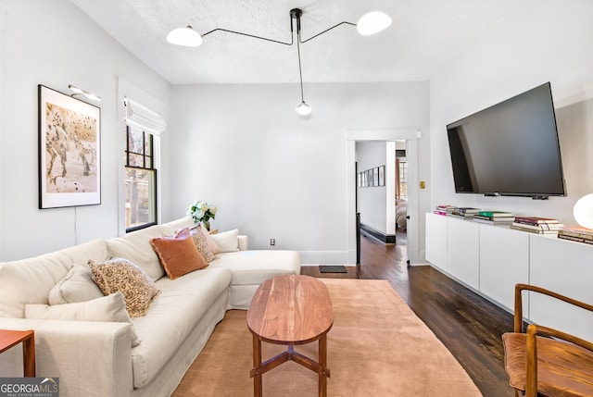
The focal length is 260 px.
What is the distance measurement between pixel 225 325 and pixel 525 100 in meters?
3.31

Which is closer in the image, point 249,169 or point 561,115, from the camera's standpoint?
point 561,115

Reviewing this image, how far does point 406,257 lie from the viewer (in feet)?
15.4

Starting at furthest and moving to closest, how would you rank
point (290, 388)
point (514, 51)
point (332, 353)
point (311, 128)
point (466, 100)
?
point (311, 128)
point (466, 100)
point (514, 51)
point (332, 353)
point (290, 388)

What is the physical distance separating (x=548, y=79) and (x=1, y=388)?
13.6 feet

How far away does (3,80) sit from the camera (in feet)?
5.94

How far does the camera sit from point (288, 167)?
13.9 ft

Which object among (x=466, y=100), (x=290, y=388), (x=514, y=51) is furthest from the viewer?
(x=466, y=100)

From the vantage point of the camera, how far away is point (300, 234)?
425 cm

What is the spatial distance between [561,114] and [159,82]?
4750 millimetres

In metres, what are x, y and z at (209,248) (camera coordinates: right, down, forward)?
(-1.00, 0.58, 2.97)

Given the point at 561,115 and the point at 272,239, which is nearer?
the point at 561,115

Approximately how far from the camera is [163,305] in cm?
178

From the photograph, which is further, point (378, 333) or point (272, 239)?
point (272, 239)

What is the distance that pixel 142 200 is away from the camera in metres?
3.68

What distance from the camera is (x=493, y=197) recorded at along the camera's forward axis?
2.98m

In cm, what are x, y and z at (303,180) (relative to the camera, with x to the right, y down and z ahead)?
(11, -29, 423)

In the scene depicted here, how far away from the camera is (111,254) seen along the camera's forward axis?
198 centimetres

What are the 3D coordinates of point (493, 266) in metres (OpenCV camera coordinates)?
(1.93, 0.66, 2.52)

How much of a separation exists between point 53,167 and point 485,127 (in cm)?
412

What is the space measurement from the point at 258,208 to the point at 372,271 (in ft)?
6.73

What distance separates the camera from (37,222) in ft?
6.77

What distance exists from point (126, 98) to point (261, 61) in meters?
1.75
